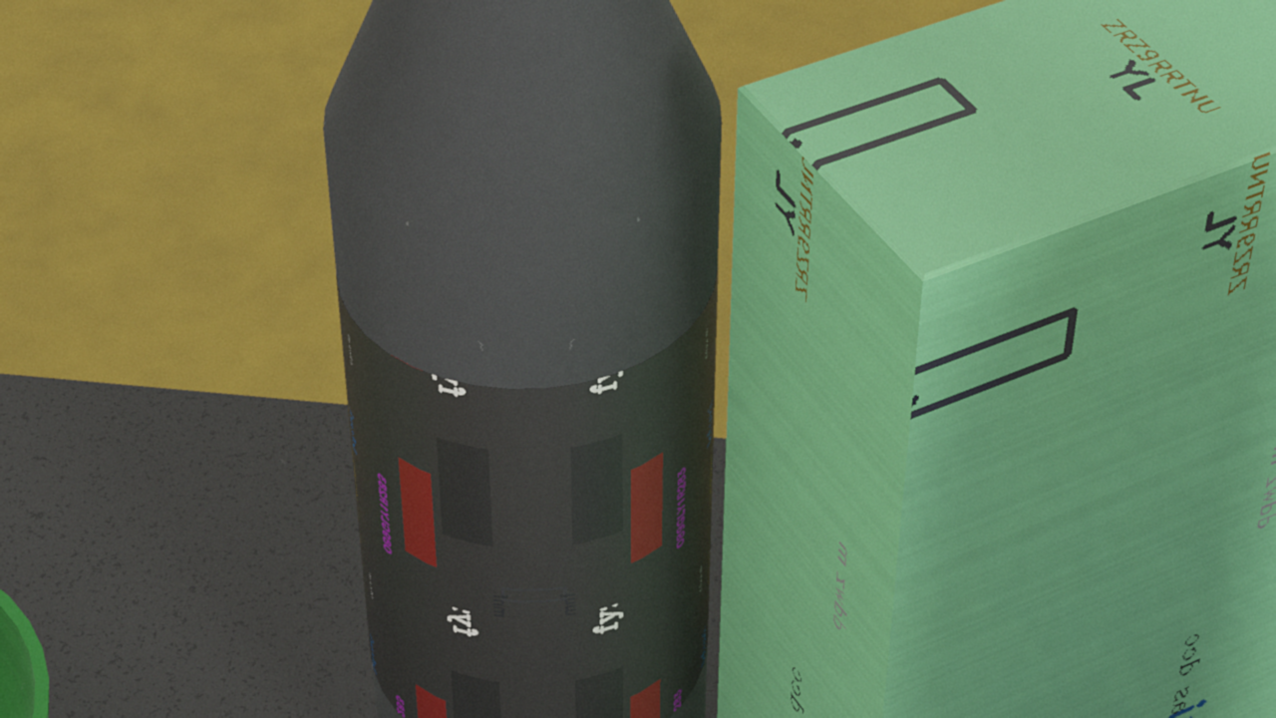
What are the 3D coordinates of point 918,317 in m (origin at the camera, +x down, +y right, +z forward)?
(-0.007, 0.046, 0.459)

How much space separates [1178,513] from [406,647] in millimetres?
167

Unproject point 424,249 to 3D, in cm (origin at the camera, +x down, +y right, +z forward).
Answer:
(-2.0, -3.9, 51.2)

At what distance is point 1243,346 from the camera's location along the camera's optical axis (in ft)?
1.67

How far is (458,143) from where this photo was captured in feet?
1.65

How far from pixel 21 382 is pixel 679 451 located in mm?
259

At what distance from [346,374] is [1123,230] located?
6.73 inches

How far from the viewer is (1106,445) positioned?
50.7 cm

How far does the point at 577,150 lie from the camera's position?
502 millimetres

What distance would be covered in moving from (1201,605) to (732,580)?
9.4 centimetres

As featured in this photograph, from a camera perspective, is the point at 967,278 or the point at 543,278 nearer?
the point at 967,278

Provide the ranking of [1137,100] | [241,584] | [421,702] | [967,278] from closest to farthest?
1. [967,278]
2. [1137,100]
3. [421,702]
4. [241,584]

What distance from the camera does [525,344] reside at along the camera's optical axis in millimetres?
522

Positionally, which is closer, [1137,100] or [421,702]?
[1137,100]

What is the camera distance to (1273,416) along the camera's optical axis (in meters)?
0.53

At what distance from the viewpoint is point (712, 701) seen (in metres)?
0.67

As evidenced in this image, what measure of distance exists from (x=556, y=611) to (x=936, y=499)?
0.356 ft

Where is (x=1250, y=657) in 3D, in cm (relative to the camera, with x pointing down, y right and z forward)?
(6.2, 12.7, 58.0)

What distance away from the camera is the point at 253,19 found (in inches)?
97.40

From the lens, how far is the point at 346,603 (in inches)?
27.28

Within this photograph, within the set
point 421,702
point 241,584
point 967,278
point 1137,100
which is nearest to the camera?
point 967,278

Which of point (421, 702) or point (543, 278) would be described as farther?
point (421, 702)

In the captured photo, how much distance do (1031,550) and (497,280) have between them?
0.11m
